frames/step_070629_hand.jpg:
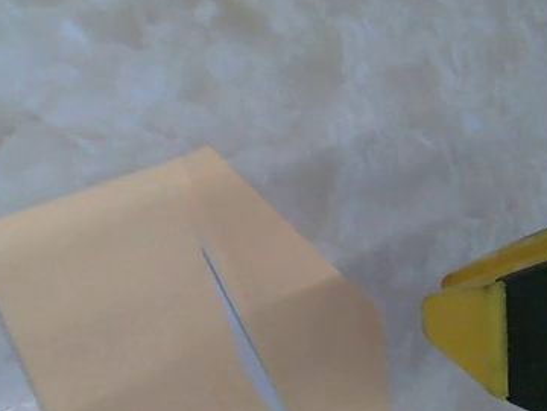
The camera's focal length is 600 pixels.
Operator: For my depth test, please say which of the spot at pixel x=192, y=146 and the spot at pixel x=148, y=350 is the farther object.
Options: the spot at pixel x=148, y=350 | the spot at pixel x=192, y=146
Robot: the spot at pixel x=192, y=146
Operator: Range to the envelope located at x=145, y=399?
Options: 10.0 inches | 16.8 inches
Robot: 10.0 inches
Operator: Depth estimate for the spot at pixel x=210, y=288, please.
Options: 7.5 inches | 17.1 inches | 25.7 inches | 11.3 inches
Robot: 11.3 inches
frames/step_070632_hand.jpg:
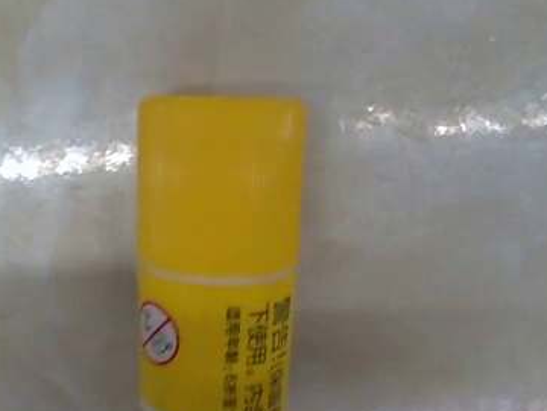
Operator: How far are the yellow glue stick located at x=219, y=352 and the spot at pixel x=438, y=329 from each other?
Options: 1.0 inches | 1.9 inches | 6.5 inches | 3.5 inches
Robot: 1.9 inches
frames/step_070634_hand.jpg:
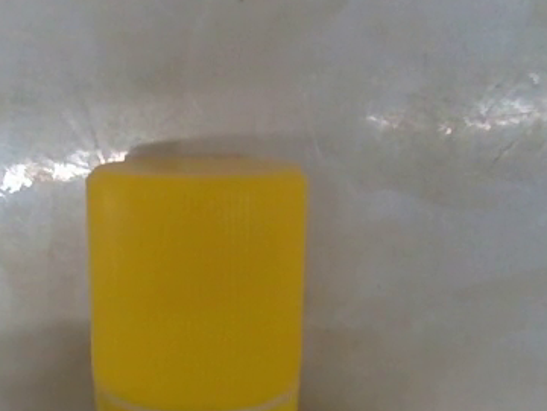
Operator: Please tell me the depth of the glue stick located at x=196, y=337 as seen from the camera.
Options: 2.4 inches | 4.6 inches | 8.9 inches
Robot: 2.4 inches
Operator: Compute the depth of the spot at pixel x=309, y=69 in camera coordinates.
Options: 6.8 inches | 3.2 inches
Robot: 3.2 inches
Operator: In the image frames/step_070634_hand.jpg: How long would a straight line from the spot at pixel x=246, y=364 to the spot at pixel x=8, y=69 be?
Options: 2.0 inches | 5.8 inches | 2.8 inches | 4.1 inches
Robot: 2.0 inches
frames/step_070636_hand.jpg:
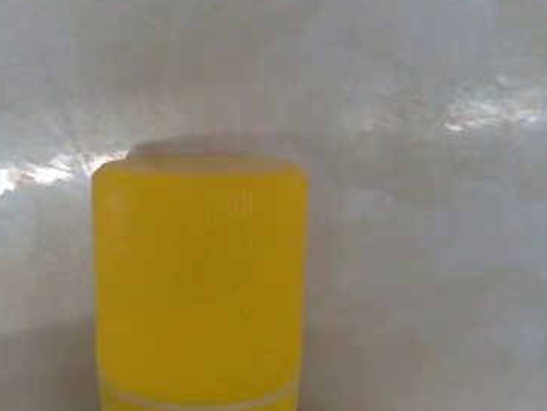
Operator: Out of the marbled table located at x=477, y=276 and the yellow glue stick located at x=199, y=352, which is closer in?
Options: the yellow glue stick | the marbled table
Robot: the yellow glue stick
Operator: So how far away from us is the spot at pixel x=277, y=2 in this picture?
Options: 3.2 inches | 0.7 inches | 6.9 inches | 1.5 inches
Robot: 3.2 inches
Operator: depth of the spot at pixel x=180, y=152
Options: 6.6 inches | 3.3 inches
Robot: 3.3 inches
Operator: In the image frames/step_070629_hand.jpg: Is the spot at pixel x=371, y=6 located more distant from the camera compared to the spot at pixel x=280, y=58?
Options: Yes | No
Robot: Yes
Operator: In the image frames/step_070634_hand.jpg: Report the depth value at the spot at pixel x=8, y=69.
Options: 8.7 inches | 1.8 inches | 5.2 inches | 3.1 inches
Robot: 3.1 inches
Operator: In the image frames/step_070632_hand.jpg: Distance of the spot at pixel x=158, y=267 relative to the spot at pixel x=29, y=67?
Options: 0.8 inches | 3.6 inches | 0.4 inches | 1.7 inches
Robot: 1.7 inches
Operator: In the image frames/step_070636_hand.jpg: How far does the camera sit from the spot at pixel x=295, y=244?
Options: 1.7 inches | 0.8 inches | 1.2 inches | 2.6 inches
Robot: 2.6 inches
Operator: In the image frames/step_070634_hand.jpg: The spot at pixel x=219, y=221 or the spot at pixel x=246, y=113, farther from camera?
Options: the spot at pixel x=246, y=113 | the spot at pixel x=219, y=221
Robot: the spot at pixel x=246, y=113
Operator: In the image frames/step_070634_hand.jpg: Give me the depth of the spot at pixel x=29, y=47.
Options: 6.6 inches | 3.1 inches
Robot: 3.1 inches
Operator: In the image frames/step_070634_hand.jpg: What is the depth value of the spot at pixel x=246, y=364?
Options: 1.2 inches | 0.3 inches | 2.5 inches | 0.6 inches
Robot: 2.5 inches
